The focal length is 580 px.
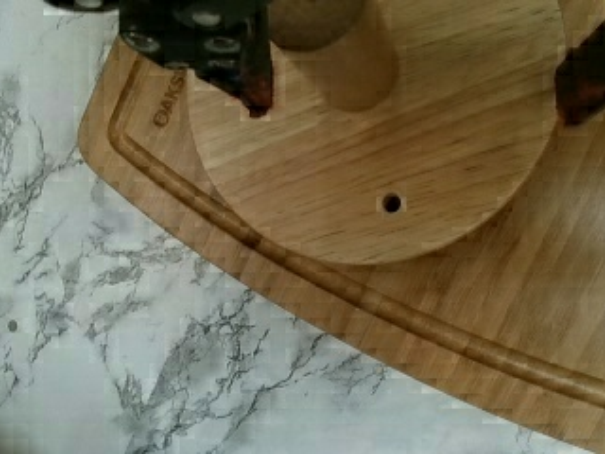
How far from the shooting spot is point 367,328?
0.236m

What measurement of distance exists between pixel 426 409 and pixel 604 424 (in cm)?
6.6

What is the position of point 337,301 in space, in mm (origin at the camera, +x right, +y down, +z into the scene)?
(14, 31, 240)

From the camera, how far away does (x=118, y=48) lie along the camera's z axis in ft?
0.910

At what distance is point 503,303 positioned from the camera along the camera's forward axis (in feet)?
0.728

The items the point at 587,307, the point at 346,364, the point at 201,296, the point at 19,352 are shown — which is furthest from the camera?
the point at 19,352

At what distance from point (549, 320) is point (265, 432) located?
13.2 centimetres

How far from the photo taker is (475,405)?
224mm

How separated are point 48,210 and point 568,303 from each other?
25.2cm

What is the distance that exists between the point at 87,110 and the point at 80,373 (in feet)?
0.432

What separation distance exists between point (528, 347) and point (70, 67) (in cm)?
25.9

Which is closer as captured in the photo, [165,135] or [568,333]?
[568,333]

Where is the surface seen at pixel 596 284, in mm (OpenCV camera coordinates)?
(107, 21, 213)

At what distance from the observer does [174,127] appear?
0.876 ft

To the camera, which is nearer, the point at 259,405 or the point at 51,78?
the point at 259,405

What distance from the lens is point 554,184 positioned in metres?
0.219

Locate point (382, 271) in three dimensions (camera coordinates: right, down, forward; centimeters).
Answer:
(3.2, 1.8, 23.6)

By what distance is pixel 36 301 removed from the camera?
308mm

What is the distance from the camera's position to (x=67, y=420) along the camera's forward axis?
29.9cm

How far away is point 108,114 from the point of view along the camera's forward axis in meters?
0.277

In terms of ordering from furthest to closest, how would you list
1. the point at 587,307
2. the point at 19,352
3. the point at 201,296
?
1. the point at 19,352
2. the point at 201,296
3. the point at 587,307

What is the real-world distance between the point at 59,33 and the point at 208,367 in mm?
194

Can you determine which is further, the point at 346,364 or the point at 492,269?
the point at 346,364
